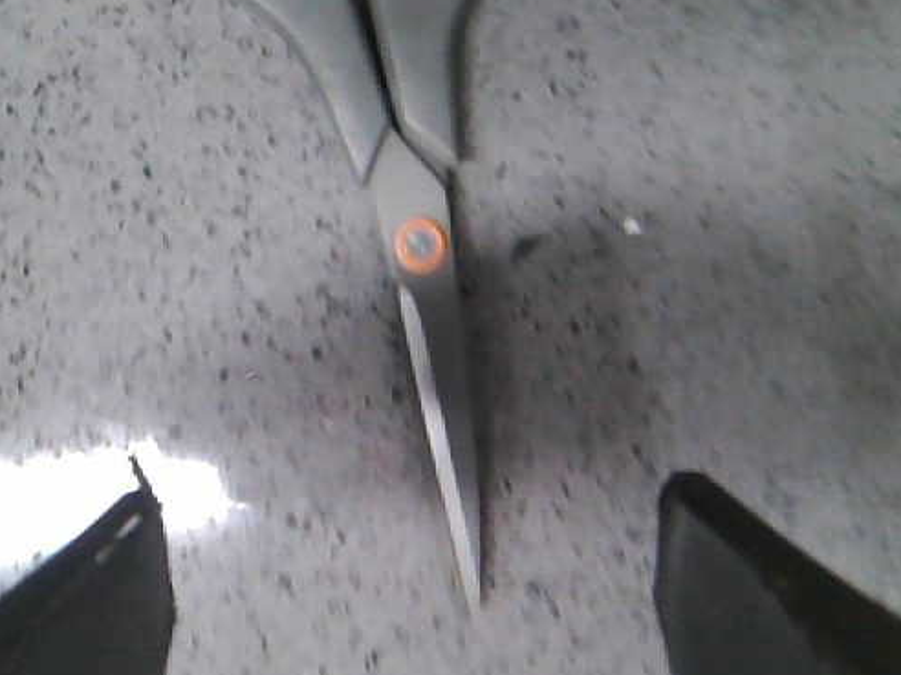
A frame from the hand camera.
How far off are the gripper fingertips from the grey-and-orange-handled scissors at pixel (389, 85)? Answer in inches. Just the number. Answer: 4.2
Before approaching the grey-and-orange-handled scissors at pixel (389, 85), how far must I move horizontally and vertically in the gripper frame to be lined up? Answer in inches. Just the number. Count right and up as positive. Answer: (-0.2, 1.9)
